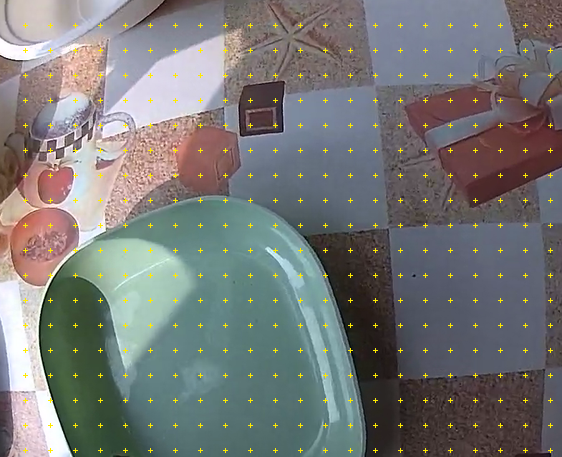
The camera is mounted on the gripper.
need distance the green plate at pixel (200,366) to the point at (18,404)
127mm
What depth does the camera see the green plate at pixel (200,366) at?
182mm
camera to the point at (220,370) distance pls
180mm
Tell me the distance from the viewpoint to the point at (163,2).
203mm
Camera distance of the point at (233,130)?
189mm
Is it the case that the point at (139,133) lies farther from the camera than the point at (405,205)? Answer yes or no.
yes
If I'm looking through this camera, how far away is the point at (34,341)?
207mm
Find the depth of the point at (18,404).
208mm
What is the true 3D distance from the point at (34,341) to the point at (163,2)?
188mm
